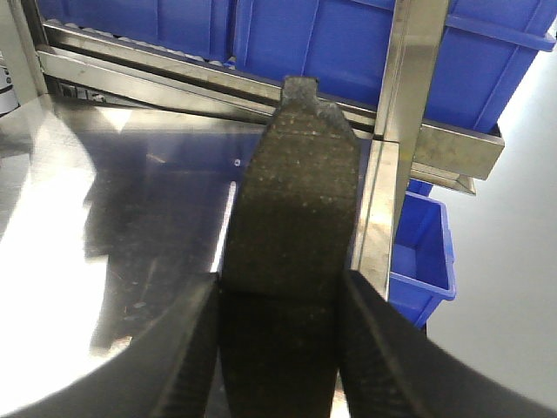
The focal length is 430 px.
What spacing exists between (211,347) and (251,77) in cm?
64.3

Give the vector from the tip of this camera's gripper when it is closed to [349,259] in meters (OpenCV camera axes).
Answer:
(0.076, 0.038, 0.335)

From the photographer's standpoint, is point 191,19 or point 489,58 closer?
point 489,58

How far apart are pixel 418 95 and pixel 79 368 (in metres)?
0.512

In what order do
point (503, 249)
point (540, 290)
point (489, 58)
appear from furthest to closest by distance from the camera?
point (503, 249)
point (540, 290)
point (489, 58)

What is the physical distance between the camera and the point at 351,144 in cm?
11.3

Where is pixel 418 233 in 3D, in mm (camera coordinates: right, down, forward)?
(410, 115, 1265)

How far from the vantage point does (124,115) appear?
69.0 cm

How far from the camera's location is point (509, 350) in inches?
50.59

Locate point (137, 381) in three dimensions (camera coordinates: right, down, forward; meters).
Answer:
(-0.022, 0.029, 0.067)

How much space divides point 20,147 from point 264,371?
2.015 ft

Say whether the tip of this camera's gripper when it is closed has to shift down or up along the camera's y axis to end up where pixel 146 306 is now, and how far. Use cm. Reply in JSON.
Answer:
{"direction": "down", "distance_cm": 7.0}

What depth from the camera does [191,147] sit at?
2.026ft

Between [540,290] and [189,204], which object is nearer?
[189,204]

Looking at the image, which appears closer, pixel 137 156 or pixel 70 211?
pixel 70 211

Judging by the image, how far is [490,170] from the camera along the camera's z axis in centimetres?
68.6

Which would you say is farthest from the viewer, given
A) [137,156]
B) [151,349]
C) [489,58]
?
[489,58]

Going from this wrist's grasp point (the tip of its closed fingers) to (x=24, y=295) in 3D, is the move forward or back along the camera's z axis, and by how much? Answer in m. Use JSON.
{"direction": "forward", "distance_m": 0.273}

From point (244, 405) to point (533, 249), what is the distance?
1798mm

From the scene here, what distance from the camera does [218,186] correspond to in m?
0.542

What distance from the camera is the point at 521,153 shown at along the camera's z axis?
2.206 meters

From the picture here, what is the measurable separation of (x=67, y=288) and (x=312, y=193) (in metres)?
0.367

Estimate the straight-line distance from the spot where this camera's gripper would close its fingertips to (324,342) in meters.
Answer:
0.016

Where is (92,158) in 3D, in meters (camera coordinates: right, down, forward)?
(-0.251, -0.049, 0.587)

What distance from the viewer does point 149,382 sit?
0.067 metres

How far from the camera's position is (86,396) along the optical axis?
2.44 inches

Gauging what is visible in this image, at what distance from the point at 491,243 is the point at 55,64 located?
1568 mm
